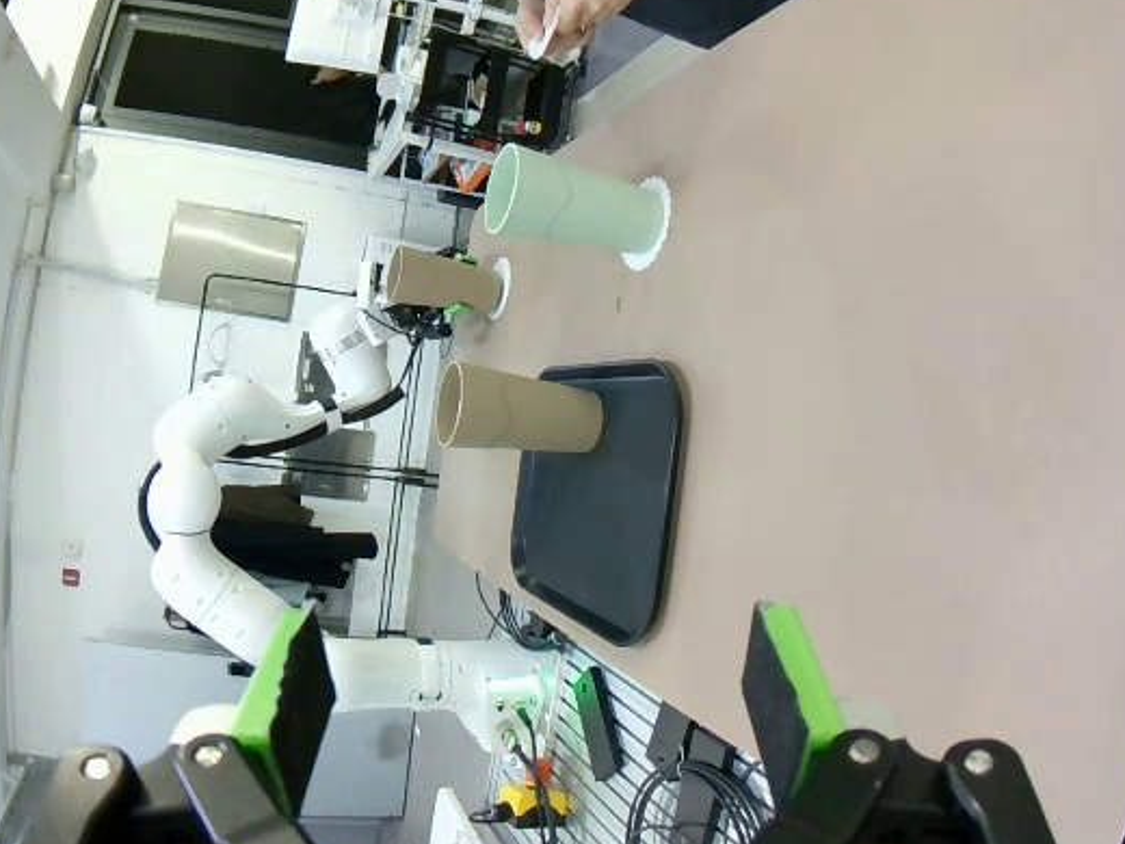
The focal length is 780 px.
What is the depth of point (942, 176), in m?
0.409
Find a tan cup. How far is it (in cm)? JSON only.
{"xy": [487, 410], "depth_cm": 74.2}
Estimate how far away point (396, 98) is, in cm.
322.5
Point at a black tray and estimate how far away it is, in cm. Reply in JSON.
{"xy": [593, 513], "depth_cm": 78.9}
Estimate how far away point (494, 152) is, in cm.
333.5
